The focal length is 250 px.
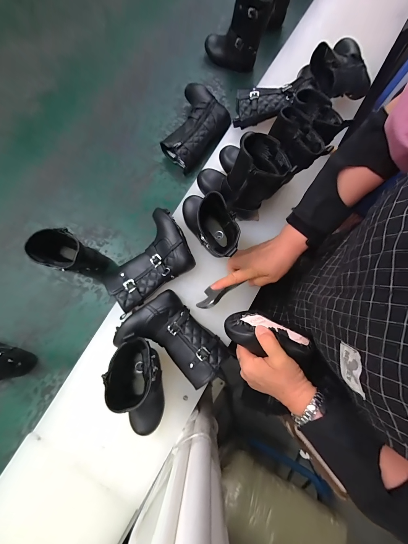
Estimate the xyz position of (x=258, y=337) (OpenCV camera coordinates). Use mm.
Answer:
(76, 91, 344)

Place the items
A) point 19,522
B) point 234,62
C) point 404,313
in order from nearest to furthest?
point 404,313 → point 19,522 → point 234,62

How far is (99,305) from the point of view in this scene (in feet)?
1.786

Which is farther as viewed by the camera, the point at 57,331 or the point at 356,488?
the point at 57,331

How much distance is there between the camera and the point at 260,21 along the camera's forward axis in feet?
1.869

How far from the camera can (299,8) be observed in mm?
741

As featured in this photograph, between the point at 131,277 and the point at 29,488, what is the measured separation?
1.351ft

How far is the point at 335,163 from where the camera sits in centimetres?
35.4

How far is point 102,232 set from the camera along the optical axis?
586mm

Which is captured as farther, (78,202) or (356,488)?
(78,202)

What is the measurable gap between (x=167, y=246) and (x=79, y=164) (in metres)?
0.380

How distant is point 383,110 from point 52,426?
0.727 m

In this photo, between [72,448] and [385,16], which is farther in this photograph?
[385,16]

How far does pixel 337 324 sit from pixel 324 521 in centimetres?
75.1

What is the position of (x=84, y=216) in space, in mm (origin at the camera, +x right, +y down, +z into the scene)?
(-290, -136, 595)

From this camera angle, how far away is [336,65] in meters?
0.494

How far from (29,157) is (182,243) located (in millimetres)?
535

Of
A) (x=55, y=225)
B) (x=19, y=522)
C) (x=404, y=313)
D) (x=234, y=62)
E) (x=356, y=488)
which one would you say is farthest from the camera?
(x=234, y=62)

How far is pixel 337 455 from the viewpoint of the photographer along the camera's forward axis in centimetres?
29.0

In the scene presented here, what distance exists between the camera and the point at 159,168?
62.9 centimetres

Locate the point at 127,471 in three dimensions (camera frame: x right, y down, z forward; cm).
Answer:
(-13.6, 35.8, 44.0)

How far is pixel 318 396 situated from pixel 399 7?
1.055 m

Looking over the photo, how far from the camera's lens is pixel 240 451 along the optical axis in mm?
702
